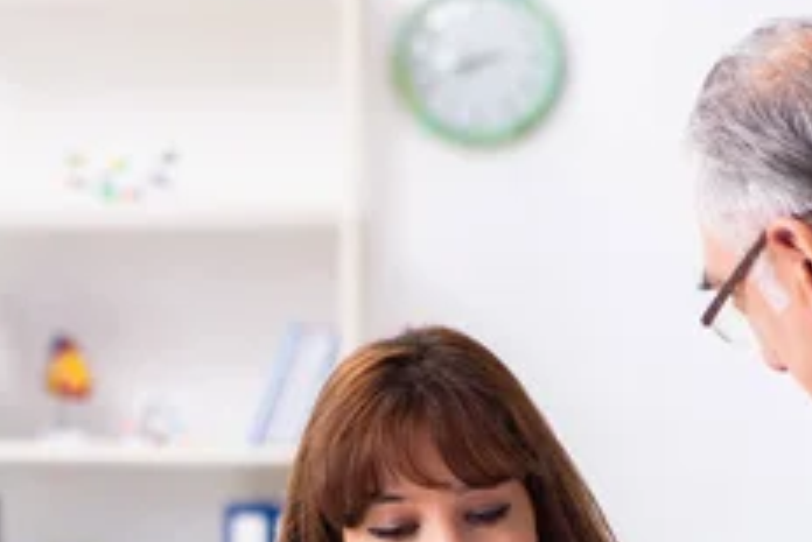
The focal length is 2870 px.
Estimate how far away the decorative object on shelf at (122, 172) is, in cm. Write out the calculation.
Edges: (63, 179), (177, 174)
Physical span ~ 19.5 cm
Span in pixels = sqrt((177 - 63)**2 + (179 - 174)**2) = 114 px
Depth = focal length * physical span / span in pixels = 2870 * 19.5 / 114 = 490.9 cm
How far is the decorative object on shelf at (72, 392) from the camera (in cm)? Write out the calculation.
Edges: (68, 333), (68, 439)
Physical span ~ 18.0 cm
Span in pixels = 439 - 333 = 106 px
Depth = focal length * physical span / span in pixels = 2870 * 18.0 / 106 = 487.4 cm
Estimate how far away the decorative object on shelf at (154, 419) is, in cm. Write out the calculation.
Edges: (124, 421), (185, 421)
Physical span ~ 10.3 cm
Span in pixels = 185 - 124 = 61 px
Depth = focal length * physical span / span in pixels = 2870 * 10.3 / 61 = 484.6 cm
